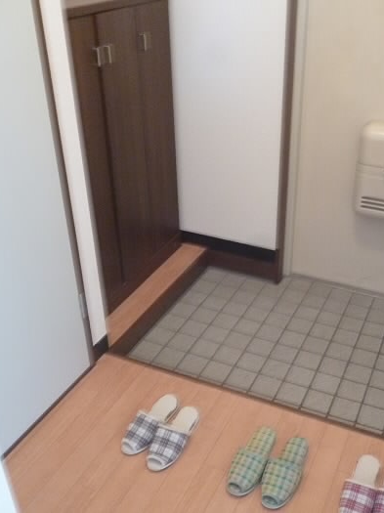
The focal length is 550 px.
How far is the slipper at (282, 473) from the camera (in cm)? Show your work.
Opposite edges: (294, 436), (272, 509)
Physical size parallel to the image plane ≈ 22.2 cm
Size in the image = √((294 - 272)² + (509 - 436)²) = 76 px
Distance from the camera = focal length · physical size / size in the image = 550 · 22.2 / 76 = 160.7 cm
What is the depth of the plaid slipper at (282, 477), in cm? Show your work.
Opposite edges: (294, 436), (272, 509)
Physical size parallel to the image plane ≈ 22.2 cm
Size in the image = √((294 - 272)² + (509 - 436)²) = 76 px
Distance from the camera = focal length · physical size / size in the image = 550 · 22.2 / 76 = 160.7 cm
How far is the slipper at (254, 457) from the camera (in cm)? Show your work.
Opposite edges: (262, 427), (236, 497)
Physical size parallel to the image plane ≈ 22.0 cm
Size in the image = √((262 - 236)² + (497 - 427)²) = 75 px
Distance from the camera = focal length · physical size / size in the image = 550 · 22.0 / 75 = 161.3 cm
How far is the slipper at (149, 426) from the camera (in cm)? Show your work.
Opposite edges: (170, 393), (125, 454)
Physical size parallel to the image plane ≈ 23.7 cm
Size in the image = √((170 - 125)² + (454 - 393)²) = 76 px
Distance from the camera = focal length · physical size / size in the image = 550 · 23.7 / 76 = 171.5 cm
